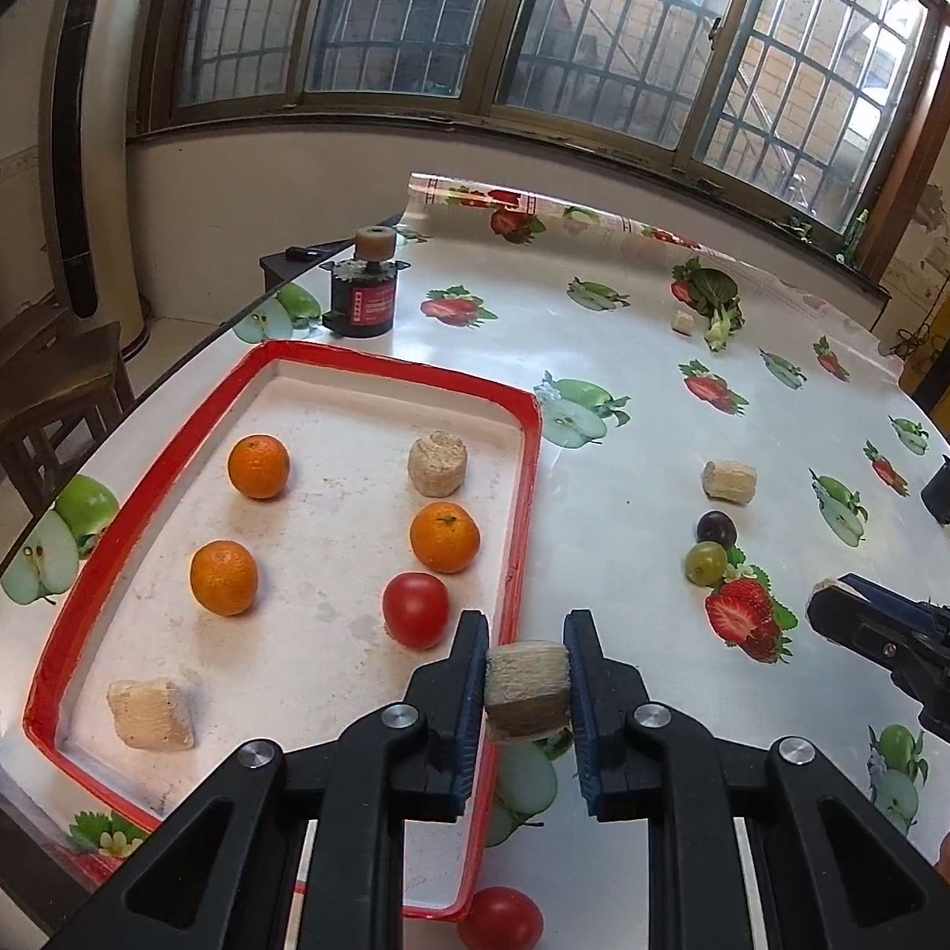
Seen from the camera, the tomato @ column 416, row 600 lies at a depth of 8in.
The physical width of the tomato @ column 416, row 600 comes out to 1in.
